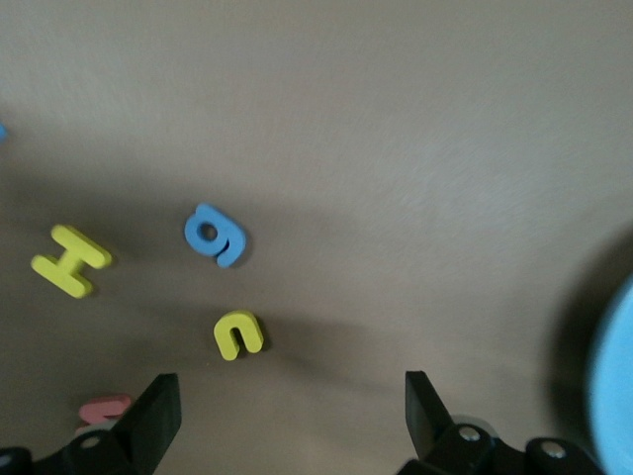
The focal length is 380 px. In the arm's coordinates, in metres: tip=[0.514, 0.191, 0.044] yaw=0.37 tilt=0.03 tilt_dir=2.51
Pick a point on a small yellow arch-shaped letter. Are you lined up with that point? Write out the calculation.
Small yellow arch-shaped letter: pixel (242, 321)
Where the gripper would land: (300, 337)
Offset right in the image ≈ -0.031 m
Offset up in the image ≈ 0.012 m
Image right, in the arm's axes = (cos(yaw), sin(yaw)) = (cos(0.37), sin(0.37)) = (0.932, 0.362)
Image up, in the arm's axes = (-sin(yaw), cos(yaw)) = (-0.362, 0.932)
Move = offset right × image right + offset up × image up = -0.031 × (0.932, 0.362) + 0.012 × (-0.362, 0.932) = (-0.033, 0.000) m
New position = tip + move = (0.514, 0.191) + (-0.033, 0.000) = (0.481, 0.191) m
Distance to move = √((-0.033)² + 0.000²) = 0.033 m
Lined up (within 0.02 m)? 0.033 ≥ 0.02, so no
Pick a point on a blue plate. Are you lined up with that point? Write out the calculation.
Blue plate: pixel (609, 390)
Where the gripper would land: (300, 337)
Offset right in the image ≈ 0.165 m
Offset up in the image ≈ -0.025 m
Image right, in the arm's axes = (cos(yaw), sin(yaw)) = (cos(0.37), sin(0.37)) = (0.932, 0.362)
Image up, in the arm's axes = (-sin(yaw), cos(yaw)) = (-0.362, 0.932)
Move = offset right × image right + offset up × image up = 0.165 × (0.932, 0.362) + (-0.025) × (-0.362, 0.932) = (0.163, 0.036) m
New position = tip + move = (0.514, 0.191) + (0.163, 0.036) = (0.677, 0.227) m
Distance to move = √(0.163² + 0.036²) = 0.167 m
Lined up (within 0.02 m)? 0.167 ≥ 0.02, so no
